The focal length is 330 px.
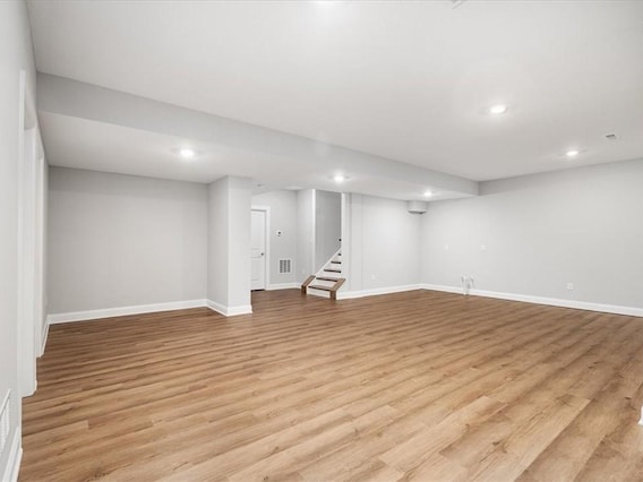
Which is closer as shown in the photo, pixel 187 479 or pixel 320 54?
pixel 187 479

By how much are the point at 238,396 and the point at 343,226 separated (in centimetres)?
524

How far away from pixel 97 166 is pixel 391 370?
495 centimetres

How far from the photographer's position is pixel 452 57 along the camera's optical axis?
262 centimetres

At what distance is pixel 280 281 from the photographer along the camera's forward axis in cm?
895

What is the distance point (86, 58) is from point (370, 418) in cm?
348

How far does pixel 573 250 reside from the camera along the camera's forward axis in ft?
20.8

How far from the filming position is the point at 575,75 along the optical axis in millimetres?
2918

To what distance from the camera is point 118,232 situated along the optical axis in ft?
17.7

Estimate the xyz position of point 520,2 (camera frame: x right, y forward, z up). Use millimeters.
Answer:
(1216, 2055, 1460)

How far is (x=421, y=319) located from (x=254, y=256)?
15.2 ft

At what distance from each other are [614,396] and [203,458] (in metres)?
3.12

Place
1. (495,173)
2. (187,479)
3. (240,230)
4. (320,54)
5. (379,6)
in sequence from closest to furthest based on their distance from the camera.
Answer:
1. (187,479)
2. (379,6)
3. (320,54)
4. (240,230)
5. (495,173)

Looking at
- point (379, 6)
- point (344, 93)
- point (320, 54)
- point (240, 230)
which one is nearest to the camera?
point (379, 6)

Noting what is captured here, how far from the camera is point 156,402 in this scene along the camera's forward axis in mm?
2506

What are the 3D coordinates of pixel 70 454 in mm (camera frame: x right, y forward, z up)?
(-1436, 1875, -1221)

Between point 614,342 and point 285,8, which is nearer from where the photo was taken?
point 285,8

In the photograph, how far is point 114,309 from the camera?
17.5 ft

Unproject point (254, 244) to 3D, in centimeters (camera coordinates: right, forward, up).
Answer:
(-174, 850, -10)

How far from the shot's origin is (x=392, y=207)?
8.42 metres

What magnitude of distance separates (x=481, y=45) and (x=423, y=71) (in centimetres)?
48

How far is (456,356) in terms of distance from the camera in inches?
141

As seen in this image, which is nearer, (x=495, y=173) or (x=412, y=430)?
(x=412, y=430)
